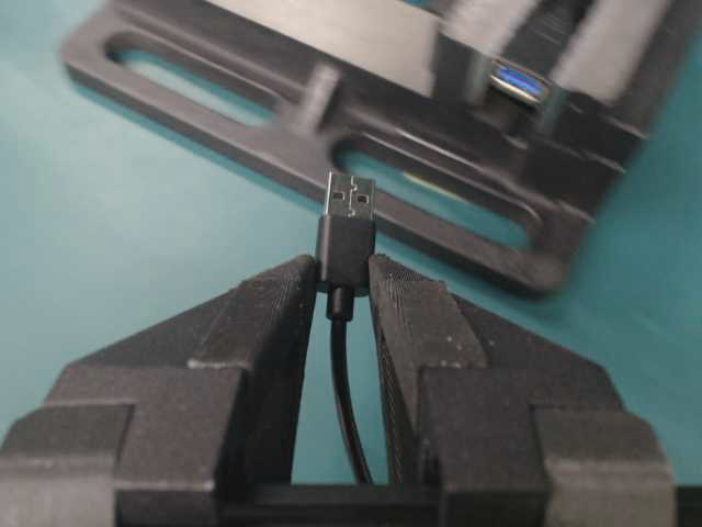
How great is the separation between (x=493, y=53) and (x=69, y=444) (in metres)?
0.165

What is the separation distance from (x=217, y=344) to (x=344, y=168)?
0.520 ft

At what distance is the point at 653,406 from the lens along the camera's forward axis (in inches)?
8.12

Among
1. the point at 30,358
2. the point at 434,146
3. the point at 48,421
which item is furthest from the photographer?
the point at 434,146

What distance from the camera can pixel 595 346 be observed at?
216 mm

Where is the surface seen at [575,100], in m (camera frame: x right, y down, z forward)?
(0.064, -0.048, 0.198)

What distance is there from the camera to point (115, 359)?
91 millimetres

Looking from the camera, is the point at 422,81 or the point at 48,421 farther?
the point at 422,81

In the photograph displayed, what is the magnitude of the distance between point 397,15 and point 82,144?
4.61 inches

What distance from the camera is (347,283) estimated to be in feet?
0.546

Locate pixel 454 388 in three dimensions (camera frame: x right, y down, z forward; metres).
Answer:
(0.013, 0.014, 0.086)

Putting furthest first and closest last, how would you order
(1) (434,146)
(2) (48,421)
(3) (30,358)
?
(1) (434,146) > (3) (30,358) > (2) (48,421)

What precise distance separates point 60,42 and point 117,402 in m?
0.236

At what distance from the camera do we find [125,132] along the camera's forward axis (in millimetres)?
252

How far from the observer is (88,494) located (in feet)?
0.226

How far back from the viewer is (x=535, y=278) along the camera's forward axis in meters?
0.219

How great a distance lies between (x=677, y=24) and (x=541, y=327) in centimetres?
10.4

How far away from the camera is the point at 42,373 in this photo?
0.651 ft

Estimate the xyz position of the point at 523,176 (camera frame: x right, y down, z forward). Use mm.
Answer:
(58, -32, 232)

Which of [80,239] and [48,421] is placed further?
[80,239]

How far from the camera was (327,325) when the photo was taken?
0.701 feet

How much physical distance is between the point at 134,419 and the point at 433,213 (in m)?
0.164

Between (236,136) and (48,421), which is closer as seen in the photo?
(48,421)
